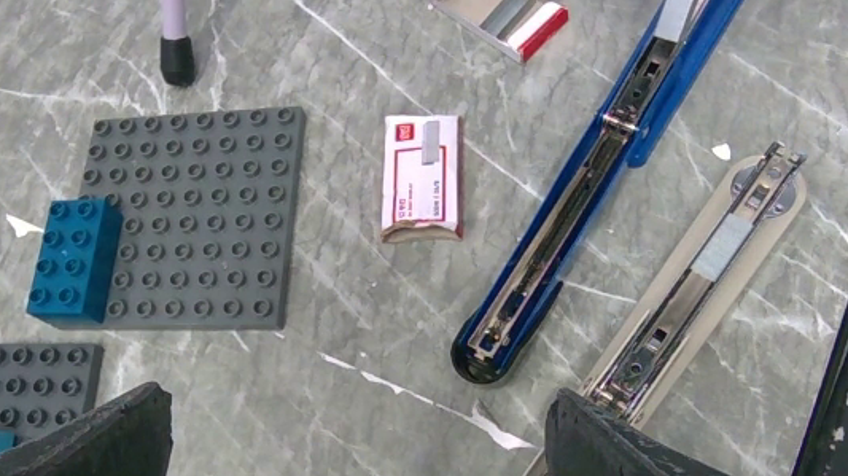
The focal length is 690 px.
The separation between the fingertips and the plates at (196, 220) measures 9.8 inches.
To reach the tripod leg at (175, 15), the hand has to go left.
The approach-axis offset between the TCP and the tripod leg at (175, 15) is 11.5 inches.
